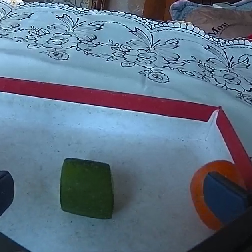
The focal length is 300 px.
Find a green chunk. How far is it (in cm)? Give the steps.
Location: (86, 189)
Edges: (60, 185), (114, 191)
Size in pixels = sqrt((114 - 60)^2 + (191 - 185)^2) = 54 px
Actual size ≈ 3.0 cm
Distance = focal length * actual size / size in pixels = 300 * 3.0 / 54 = 16.7 cm
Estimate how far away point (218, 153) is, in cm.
22.1
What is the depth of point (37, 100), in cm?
23.0
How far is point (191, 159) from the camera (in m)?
0.225
